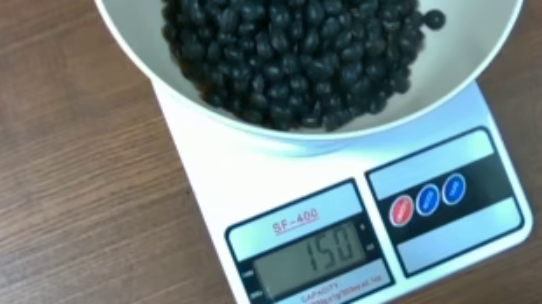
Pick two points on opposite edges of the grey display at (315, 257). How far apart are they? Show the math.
Physical span ≈ 5.1 cm
Edge pixels: (261, 281), (359, 238)
Span in pixels = √((359 - 261)² + (281 - 238)²) = 107 px
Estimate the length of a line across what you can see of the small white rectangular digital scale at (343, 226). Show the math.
Physical span ≈ 15.0 cm
Edge pixels: (207, 224), (489, 114)
Span in pixels = √((489 - 207)² + (224 - 114)²) = 303 px
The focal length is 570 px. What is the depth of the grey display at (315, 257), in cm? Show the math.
Depth = focal length × physical span / span in pixels = 570 × 5.1 / 107 = 27.2 cm
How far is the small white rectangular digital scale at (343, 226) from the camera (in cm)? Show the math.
Depth = focal length × physical span / span in pixels = 570 × 15.0 / 303 = 28.2 cm
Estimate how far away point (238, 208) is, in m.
0.27
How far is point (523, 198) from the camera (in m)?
0.28
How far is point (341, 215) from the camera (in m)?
0.27
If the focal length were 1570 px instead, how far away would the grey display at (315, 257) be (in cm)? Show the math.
Depth = focal length × physical span / span in pixels = 1570 × 5.1 / 107 = 74.8 cm
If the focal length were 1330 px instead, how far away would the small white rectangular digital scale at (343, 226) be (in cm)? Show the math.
Depth = focal length × physical span / span in pixels = 1330 × 15.0 / 303 = 65.8 cm
